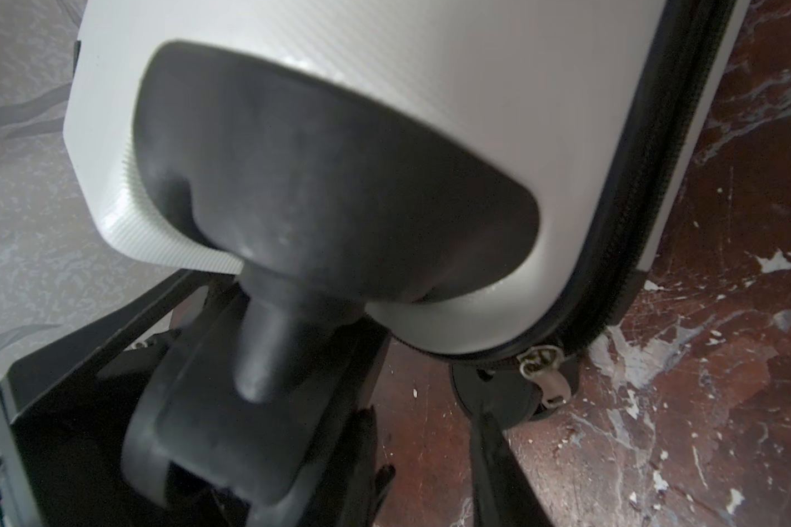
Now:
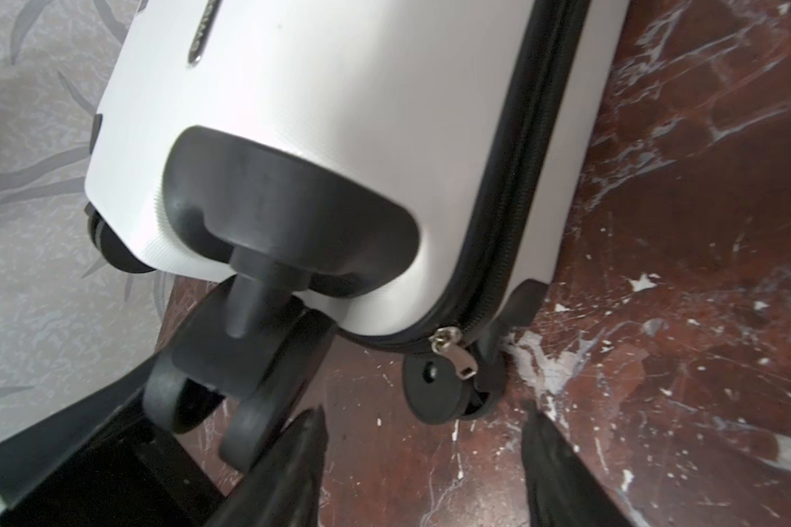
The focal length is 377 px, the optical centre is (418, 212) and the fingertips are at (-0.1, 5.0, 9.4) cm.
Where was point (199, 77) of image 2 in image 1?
out of view
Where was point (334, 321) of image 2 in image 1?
[389, 331]
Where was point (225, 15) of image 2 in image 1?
out of view
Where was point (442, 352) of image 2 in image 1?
[531, 377]
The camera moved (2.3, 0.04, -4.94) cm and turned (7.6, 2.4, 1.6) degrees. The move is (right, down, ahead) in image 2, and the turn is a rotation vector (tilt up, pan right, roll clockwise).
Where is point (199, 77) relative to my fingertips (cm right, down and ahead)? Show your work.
Match in image 1: out of view, so can't triangulate
Depth by eye ≈ 13.6 cm
Right of the camera ≈ -7.9 cm
Down from the camera ≈ -4.6 cm
From the fingertips = (right, down, depth) - fingertips = (-7.9, -4.6, 13.6) - (-0.1, 5.0, 9.4) = (-7.8, -9.6, 4.2) cm
If I closed now, would that point be between the fingertips? no
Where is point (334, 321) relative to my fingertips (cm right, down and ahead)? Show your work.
Match in image 1: (389, 331)
Lens distortion: small
Without the rotation = (389, 331) rotated by (-7.6, -2.4, -1.6) degrees = (375, 390)
Shift in y = 390 - 321 = 69 px
Pixels from centre = 390 - 212 = 178 px
Depth = (focal length * move down - pixels from centre * move ahead) / shift = (377 * 0.04 - 178 * (-4.94)) / 69 = (15.08 - (-879.32)) / 69 = 894.4 / 69 = 13.0 cm
Right of the camera ≈ -2.9 cm
Down from the camera ≈ 3.5 cm
From the fingertips = (right, down, depth) - fingertips = (-2.9, 3.5, 13.0) - (-0.1, 5.0, 9.4) = (-2.8, -1.5, 3.6) cm
If I closed now, would that point be between the fingertips? no
